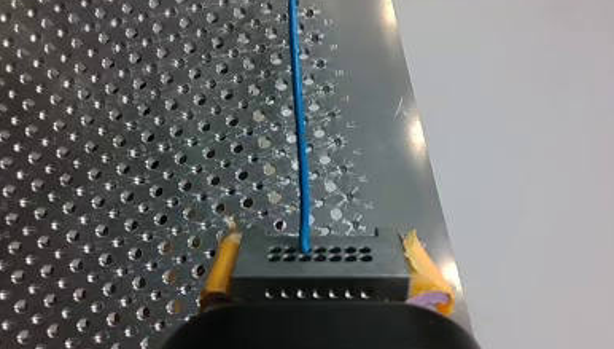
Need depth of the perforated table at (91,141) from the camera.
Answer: 13.5 in
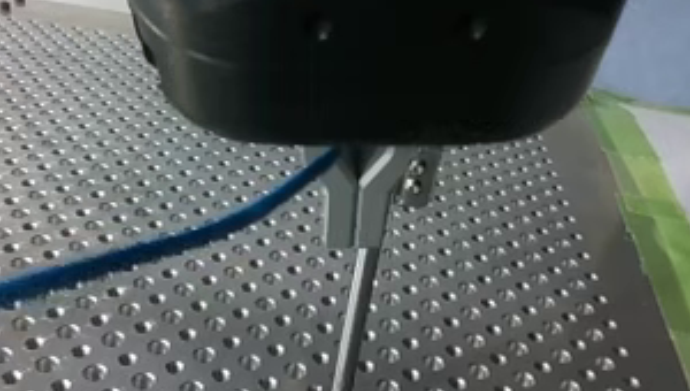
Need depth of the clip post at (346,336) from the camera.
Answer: 10.2 in
